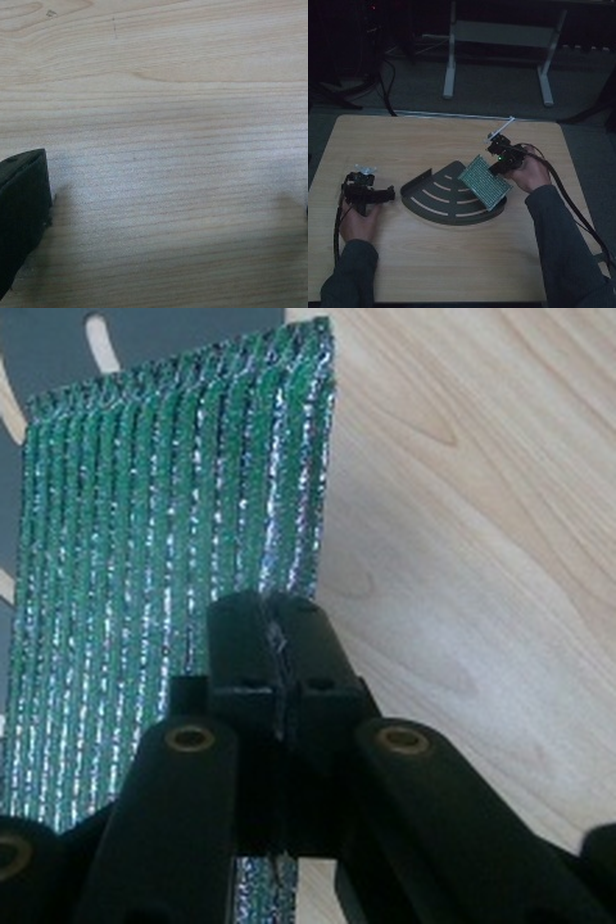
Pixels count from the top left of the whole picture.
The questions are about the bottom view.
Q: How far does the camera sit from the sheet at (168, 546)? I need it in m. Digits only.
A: 0.12
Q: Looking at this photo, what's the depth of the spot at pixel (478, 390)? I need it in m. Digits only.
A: 0.24
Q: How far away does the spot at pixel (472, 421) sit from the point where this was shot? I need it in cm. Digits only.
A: 24
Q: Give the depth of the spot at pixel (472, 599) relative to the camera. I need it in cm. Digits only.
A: 23
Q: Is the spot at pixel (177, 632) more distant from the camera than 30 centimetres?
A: no
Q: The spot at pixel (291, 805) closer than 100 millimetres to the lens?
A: yes
